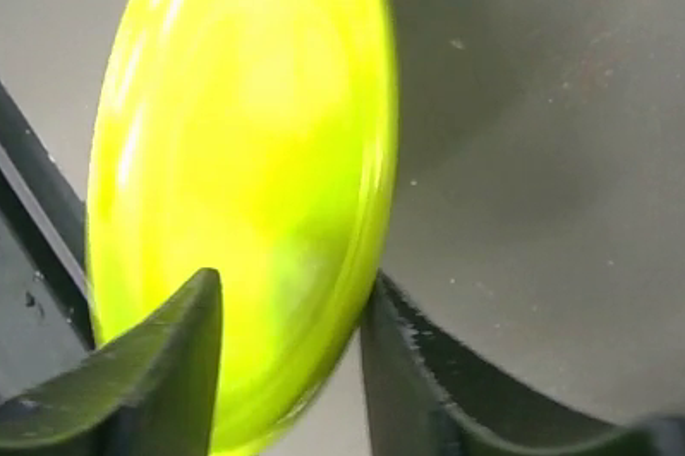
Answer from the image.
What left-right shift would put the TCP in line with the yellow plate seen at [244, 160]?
0.5 inches to the left
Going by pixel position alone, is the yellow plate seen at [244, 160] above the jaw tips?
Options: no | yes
yes
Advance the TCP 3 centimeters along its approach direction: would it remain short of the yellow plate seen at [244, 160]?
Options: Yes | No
Yes
